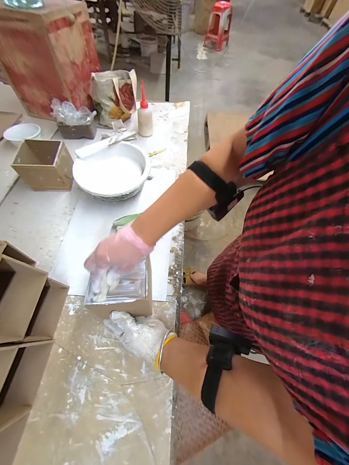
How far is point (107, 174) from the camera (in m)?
0.517
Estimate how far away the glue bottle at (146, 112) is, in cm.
70.1
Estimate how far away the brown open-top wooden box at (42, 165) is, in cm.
55.3
